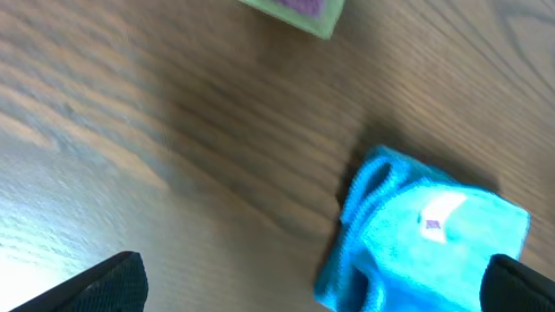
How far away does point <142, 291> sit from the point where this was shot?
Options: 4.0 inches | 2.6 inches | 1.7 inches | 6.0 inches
4.0 inches
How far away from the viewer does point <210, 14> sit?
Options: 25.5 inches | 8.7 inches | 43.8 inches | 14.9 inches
8.7 inches
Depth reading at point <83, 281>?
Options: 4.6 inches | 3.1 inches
3.1 inches
